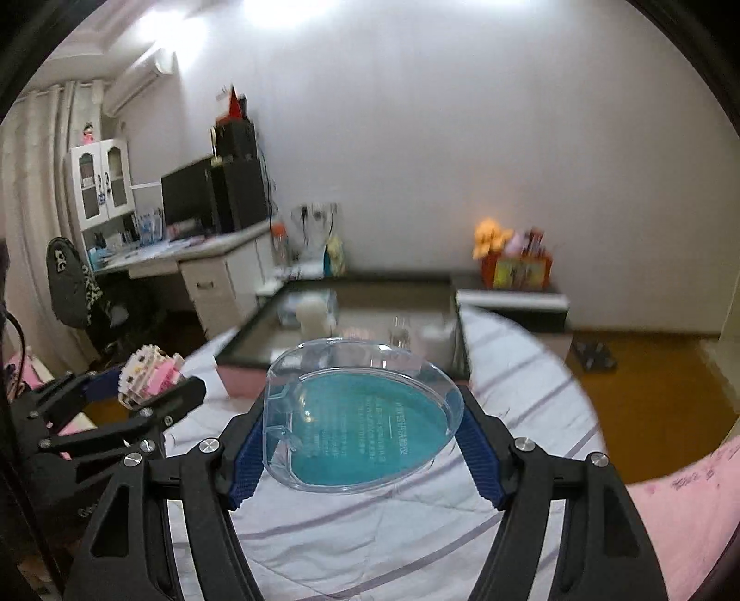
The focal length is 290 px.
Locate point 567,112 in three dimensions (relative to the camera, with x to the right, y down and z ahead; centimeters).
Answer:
(101.7, -102.6, 86.2)

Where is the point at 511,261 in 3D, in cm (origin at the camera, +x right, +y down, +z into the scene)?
(64.8, -24.4, 112.7)

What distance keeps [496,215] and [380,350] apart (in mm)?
1386

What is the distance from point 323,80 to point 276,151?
0.47 metres

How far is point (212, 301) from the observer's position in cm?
118.9

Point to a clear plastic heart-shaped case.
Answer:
(356, 421)

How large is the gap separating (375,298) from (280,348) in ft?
0.56

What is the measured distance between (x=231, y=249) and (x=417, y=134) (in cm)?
100.4

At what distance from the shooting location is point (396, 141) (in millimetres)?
1174

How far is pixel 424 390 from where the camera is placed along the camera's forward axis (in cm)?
11.1

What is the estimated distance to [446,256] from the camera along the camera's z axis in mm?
1399

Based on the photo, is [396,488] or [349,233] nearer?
[396,488]

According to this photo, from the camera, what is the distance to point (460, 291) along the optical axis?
3.891ft

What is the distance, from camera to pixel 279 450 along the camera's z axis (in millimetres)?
94

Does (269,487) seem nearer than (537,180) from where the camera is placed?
Yes

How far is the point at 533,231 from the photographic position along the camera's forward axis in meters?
1.19

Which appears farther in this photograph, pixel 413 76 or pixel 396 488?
pixel 413 76

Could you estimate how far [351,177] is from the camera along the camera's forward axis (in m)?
1.30
